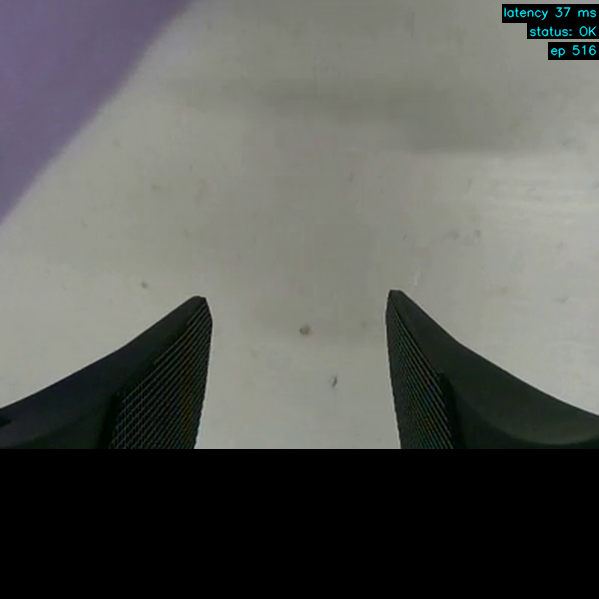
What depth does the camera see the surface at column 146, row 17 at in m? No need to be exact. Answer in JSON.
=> {"estimate_m": 0.19}
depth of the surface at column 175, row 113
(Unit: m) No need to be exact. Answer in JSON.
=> {"estimate_m": 0.20}
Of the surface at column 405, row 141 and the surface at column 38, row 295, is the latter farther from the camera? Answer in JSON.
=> {"estimate": true}
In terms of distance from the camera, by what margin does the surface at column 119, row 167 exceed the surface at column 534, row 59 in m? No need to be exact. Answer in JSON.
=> {"estimate_m": 0.06}
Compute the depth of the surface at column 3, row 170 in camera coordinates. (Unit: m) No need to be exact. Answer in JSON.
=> {"estimate_m": 0.24}
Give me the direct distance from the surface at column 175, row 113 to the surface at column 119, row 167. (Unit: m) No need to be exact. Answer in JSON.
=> {"estimate_m": 0.04}
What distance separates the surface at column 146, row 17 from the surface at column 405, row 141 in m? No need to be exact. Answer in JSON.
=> {"estimate_m": 0.09}
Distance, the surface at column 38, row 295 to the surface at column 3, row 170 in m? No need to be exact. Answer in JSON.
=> {"estimate_m": 0.06}
